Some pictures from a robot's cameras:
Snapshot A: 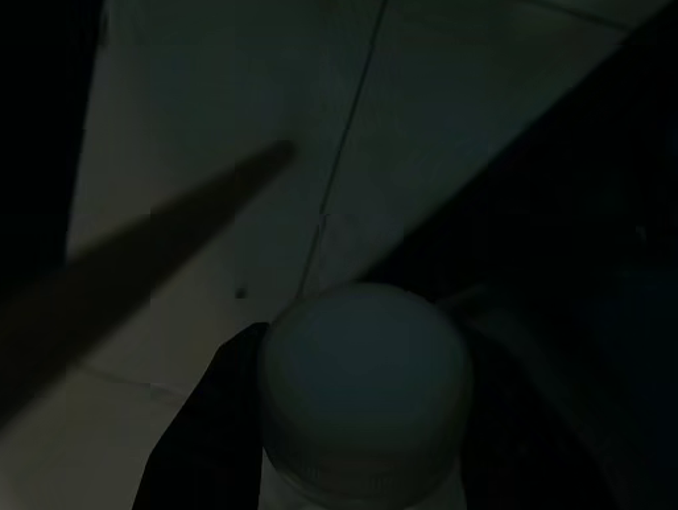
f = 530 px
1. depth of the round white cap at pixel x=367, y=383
about 78 mm
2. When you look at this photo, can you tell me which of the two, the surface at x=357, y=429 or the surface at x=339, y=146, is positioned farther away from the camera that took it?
the surface at x=339, y=146
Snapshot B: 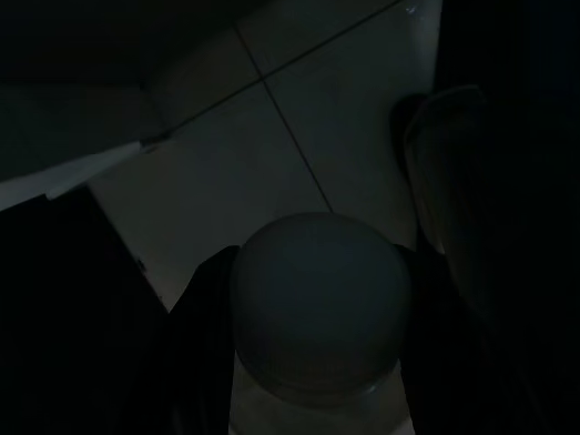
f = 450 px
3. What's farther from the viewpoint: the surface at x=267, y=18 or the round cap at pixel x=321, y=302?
the surface at x=267, y=18
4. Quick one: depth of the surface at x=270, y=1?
about 567 mm
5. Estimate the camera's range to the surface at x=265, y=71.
about 605 mm
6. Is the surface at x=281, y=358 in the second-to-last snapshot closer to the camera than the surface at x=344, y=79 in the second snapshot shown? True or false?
true
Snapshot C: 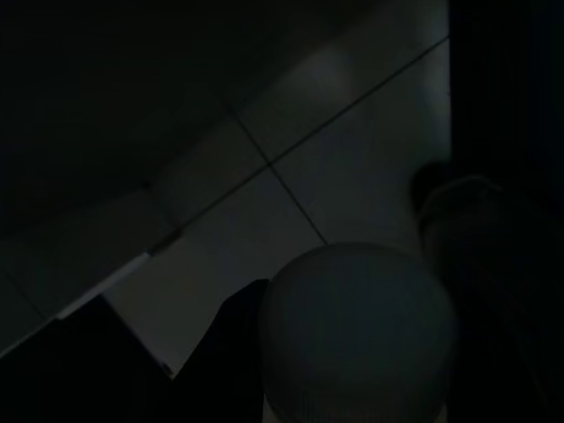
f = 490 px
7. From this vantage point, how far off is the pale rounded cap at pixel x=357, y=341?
about 75 mm
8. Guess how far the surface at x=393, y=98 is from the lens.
about 595 mm
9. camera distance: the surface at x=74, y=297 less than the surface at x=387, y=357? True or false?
false
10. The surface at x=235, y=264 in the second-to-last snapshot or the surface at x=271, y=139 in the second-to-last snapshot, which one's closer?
the surface at x=235, y=264 in the second-to-last snapshot
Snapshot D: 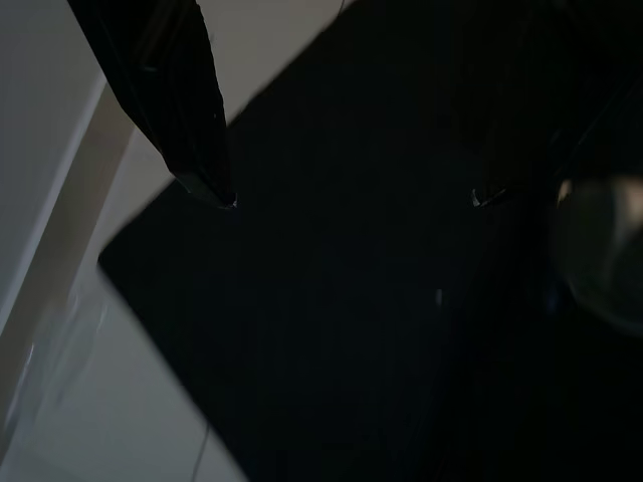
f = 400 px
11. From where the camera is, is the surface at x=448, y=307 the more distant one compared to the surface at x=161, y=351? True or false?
false
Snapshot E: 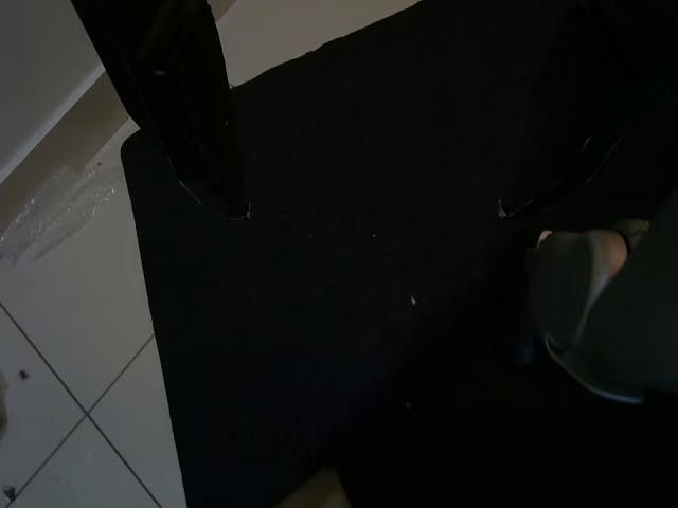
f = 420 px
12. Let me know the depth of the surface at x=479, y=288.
about 497 mm
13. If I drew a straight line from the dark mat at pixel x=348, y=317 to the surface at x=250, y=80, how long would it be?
about 392 mm
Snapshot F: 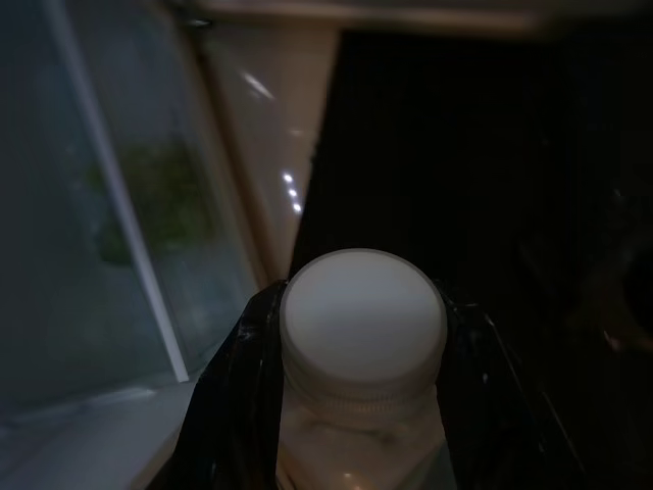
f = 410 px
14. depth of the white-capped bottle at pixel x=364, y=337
about 81 mm
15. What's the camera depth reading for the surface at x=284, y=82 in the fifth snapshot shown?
about 619 mm
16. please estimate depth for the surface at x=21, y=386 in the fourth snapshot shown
about 632 mm
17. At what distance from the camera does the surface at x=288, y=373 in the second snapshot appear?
about 79 mm
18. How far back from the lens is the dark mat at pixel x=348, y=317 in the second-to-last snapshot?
about 519 mm
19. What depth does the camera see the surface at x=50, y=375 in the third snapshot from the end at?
about 628 mm
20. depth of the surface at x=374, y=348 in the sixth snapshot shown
about 79 mm
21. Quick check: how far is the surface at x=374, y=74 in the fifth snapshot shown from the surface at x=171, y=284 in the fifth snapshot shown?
about 414 mm
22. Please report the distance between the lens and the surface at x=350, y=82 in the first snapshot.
about 589 mm
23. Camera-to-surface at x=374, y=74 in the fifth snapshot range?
about 591 mm
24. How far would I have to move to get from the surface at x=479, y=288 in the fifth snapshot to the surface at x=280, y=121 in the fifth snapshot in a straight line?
about 362 mm
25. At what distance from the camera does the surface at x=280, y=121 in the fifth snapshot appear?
about 604 mm
